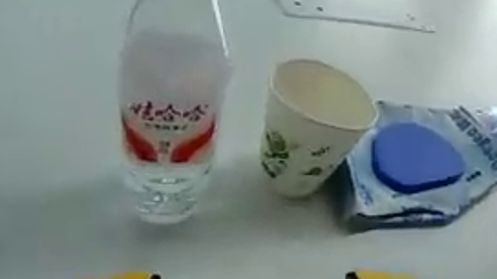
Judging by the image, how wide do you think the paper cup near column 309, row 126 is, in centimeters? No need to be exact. about 9 centimeters
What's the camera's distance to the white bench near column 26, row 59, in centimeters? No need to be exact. about 33 centimeters
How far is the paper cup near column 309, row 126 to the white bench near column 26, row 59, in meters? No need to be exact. about 0.28 meters
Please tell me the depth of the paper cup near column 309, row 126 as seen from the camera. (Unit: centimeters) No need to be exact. about 22 centimeters
